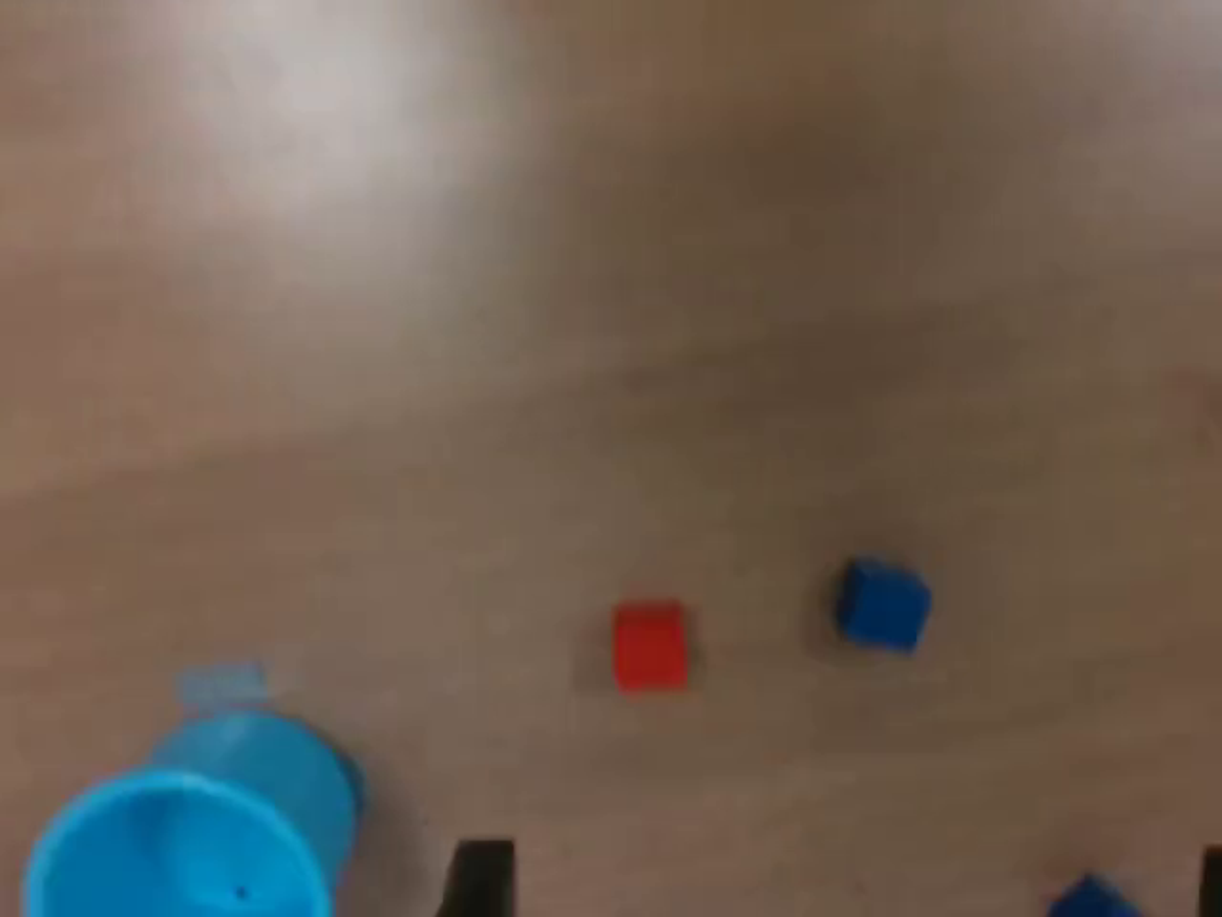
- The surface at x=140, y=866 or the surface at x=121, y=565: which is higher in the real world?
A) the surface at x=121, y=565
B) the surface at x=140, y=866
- B
